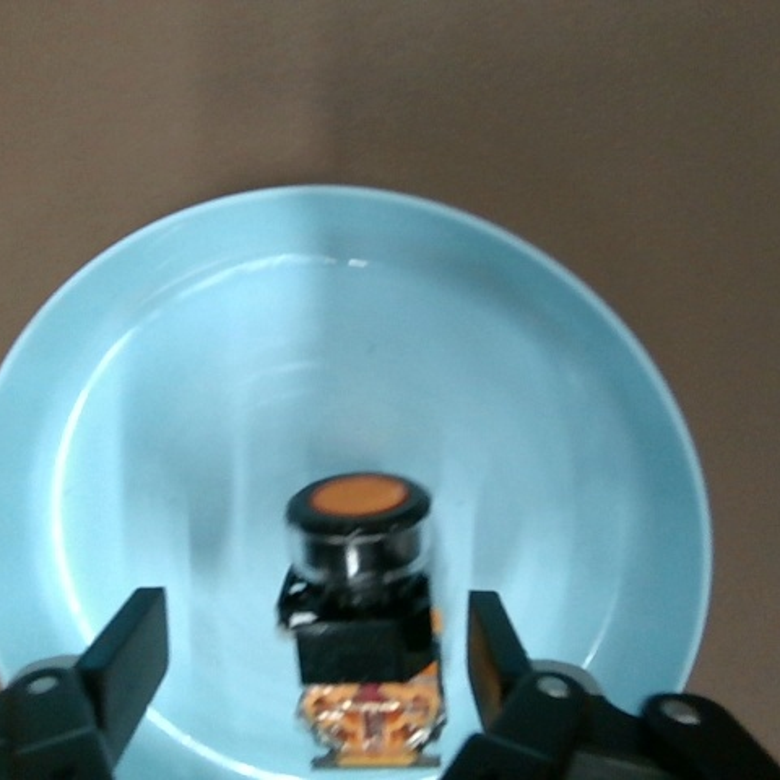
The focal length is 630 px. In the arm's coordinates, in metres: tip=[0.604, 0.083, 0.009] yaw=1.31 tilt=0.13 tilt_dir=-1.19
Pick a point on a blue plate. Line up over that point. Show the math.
Blue plate: at (277, 340)
Going straight down, the gripper lands at: (316, 635)
Gap right in the image ≈ -0.009 m
Gap up in the image ≈ 0.076 m
Image right, in the arm's axes = (cos(yaw), sin(yaw)) = (cos(1.31), sin(1.31)) = (0.258, 0.966)
Image up, in the arm's axes = (-sin(yaw), cos(yaw)) = (-0.966, 0.258)
Move = gap right × image right + gap up × image up = -0.009 × (0.258, 0.966) + 0.076 × (-0.966, 0.258) = (-0.076, 0.011) m
New position = tip + move = (0.604, 0.083) + (-0.076, 0.011) = (0.528, 0.094) m
Distance to move = √((-0.076)² + 0.011²) = 0.077 m
Lined up before the move (within 0.02 m)? 0.077 ≥ 0.02, so no
